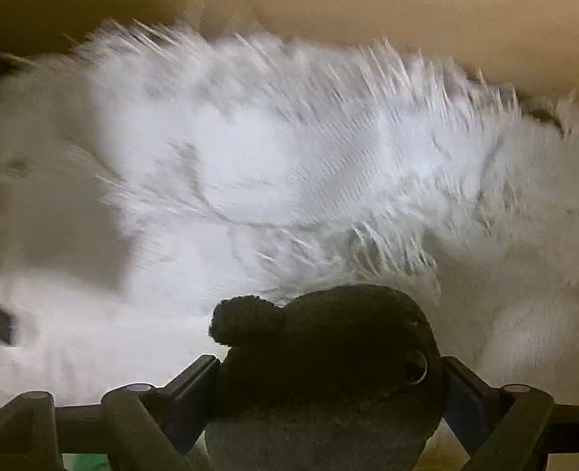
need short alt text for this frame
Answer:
A dark, fuzzy rounded object between gripper fingers in front of white cloth with frayed edges.
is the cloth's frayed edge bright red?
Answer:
No, the frayed edge is white.
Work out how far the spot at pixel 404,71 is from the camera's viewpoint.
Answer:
15.3 centimeters.
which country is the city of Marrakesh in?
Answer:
Morocco
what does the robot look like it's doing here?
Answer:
It seems to be grasping or handling a dark fuzzy object near a white frayed cloth.
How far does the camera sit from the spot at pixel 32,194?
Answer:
22.9 centimeters.
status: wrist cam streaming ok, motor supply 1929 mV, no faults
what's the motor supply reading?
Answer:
The motor supply reads 1929 mV.
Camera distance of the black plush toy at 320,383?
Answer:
10.7 centimeters.
